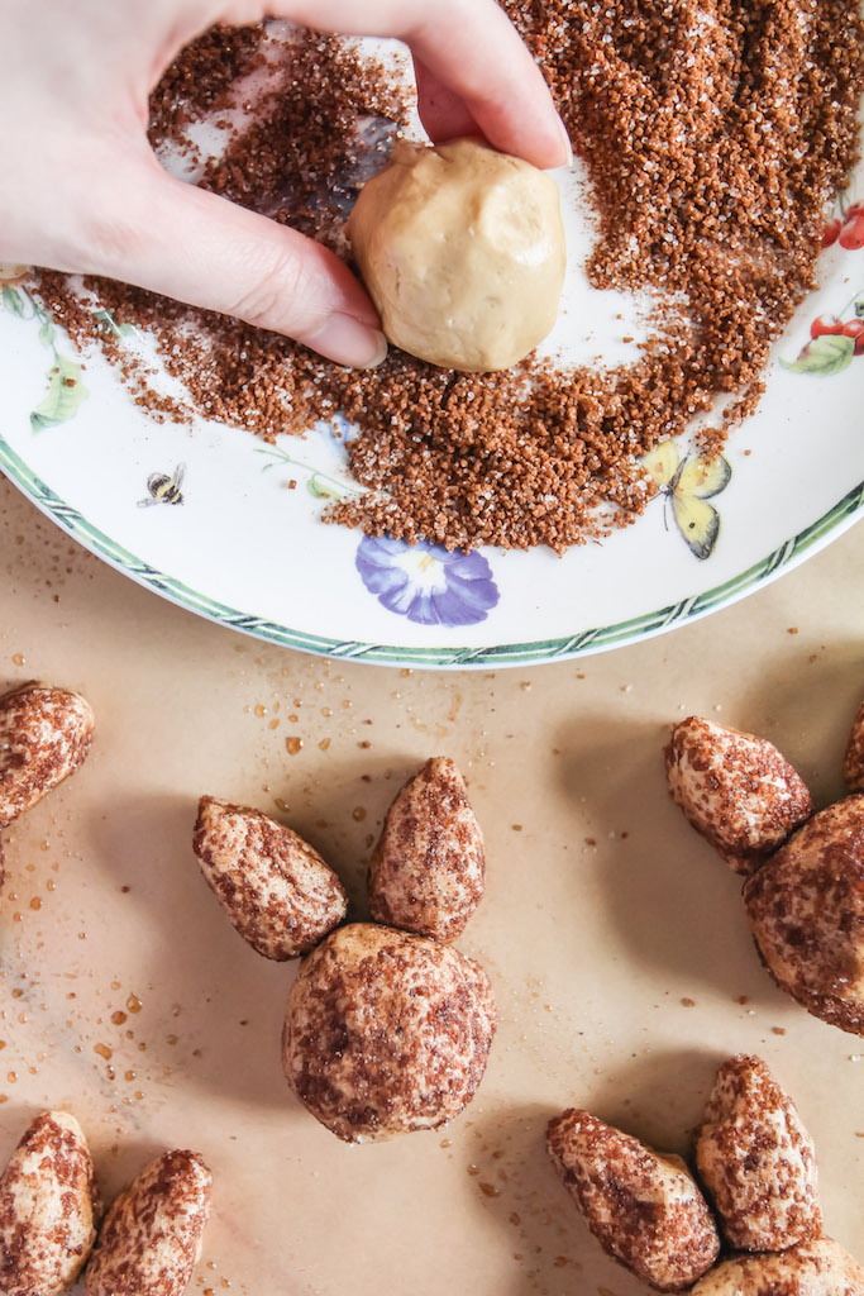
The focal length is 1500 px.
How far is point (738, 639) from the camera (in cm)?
27.5
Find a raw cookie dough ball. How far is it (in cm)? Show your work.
Location: (461, 255)
Edge pixels: (416, 146), (506, 368)
Apparent size = sqrt((506 - 416)**2 + (368 - 146)**2) = 240 px
Physical size ~ 3.9 cm
Depth = focal length * physical size / apparent size = 1500 * 3.9 / 240 = 24.4 cm
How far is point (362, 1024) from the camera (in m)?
0.253
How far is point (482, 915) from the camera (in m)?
0.275
